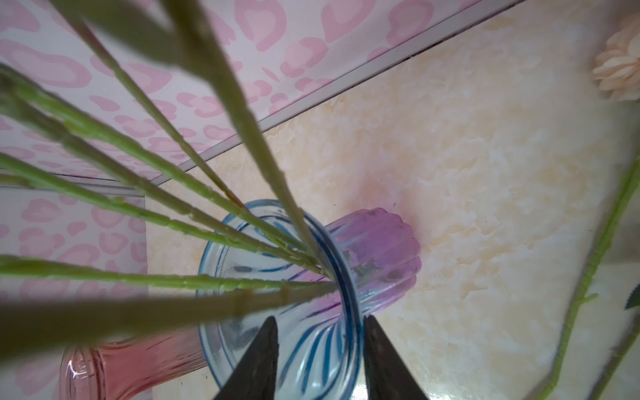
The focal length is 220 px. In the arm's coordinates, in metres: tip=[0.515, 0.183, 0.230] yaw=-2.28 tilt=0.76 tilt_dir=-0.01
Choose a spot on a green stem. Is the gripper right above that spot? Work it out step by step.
Green stem: at (576, 299)
Spot straight below the gripper: (406, 257)
Error right in the image ≈ 0.147 m
Error up in the image ≈ -0.025 m
Image right, in the arm's axes = (cos(yaw), sin(yaw)) = (cos(-2.28), sin(-2.28)) = (-0.651, -0.759)
Image up, in the arm's axes = (-sin(yaw), cos(yaw)) = (0.759, -0.651)
Move = error right × image right + error up × image up = 0.147 × (-0.651, -0.759) + (-0.025) × (0.759, -0.651) = (-0.115, -0.095) m
New position = tip + move = (0.515, 0.183) + (-0.115, -0.095) = (0.400, 0.088) m
Distance to move = √((-0.115)² + (-0.095)²) = 0.149 m
Lined up (within 0.02 m)? 0.149 ≥ 0.02, so no
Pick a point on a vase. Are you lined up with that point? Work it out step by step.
Vase: at (110, 371)
Spot straight below the gripper: (406, 257)
Error right in the image ≈ -0.266 m
Error up in the image ≈ -0.106 m
Image right, in the arm's axes = (cos(yaw), sin(yaw)) = (cos(-2.28), sin(-2.28)) = (-0.651, -0.759)
Image up, in the arm's axes = (-sin(yaw), cos(yaw)) = (0.759, -0.651)
Move = error right × image right + error up × image up = -0.266 × (-0.651, -0.759) + (-0.106) × (0.759, -0.651) = (0.093, 0.271) m
New position = tip + move = (0.515, 0.183) + (0.093, 0.271) = (0.608, 0.454) m
Distance to move = √(0.093² + 0.271²) = 0.287 m
Lined up (within 0.02 m)? 0.287 ≥ 0.02, so no
